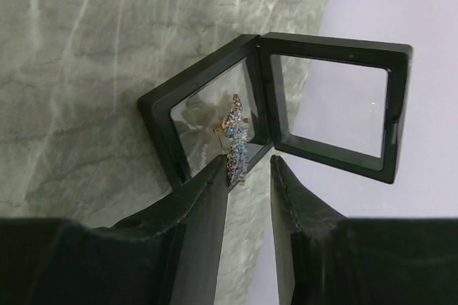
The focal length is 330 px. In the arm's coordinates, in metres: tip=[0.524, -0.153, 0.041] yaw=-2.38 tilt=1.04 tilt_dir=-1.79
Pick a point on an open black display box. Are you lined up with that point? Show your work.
Open black display box: at (166, 120)
Where the gripper would land, going straight down: (232, 157)
Error right in the picture ≈ -0.029 m
Error up in the picture ≈ 0.026 m
Picture right, in the arm's axes = (cos(yaw), sin(yaw)) = (cos(-2.38), sin(-2.38)) = (-0.724, -0.690)
Picture up, in the arm's axes = (-sin(yaw), cos(yaw)) = (0.690, -0.724)
Move = error right × picture right + error up × picture up = -0.029 × (-0.724, -0.690) + 0.026 × (0.690, -0.724) = (0.039, 0.001) m
Target = tip + move = (0.524, -0.153) + (0.039, 0.001) = (0.563, -0.152) m
Distance to move = √(0.039² + 0.001²) = 0.039 m
Lined up (within 0.02 m)? 0.039 ≥ 0.02, so no
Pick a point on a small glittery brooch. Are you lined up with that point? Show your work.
Small glittery brooch: at (235, 136)
Where the gripper would land, going straight down: (232, 157)
Error right in the picture ≈ 0.008 m
Error up in the picture ≈ 0.006 m
Picture right, in the arm's axes = (cos(yaw), sin(yaw)) = (cos(-2.38), sin(-2.38)) = (-0.724, -0.690)
Picture up, in the arm's axes = (-sin(yaw), cos(yaw)) = (0.690, -0.724)
Move = error right × picture right + error up × picture up = 0.008 × (-0.724, -0.690) + 0.006 × (0.690, -0.724) = (-0.002, -0.010) m
Target = tip + move = (0.524, -0.153) + (-0.002, -0.010) = (0.522, -0.163) m
Distance to move = √((-0.002)² + (-0.010)²) = 0.010 m
Lined up (within 0.02 m)? 0.010 < 0.02, so yes
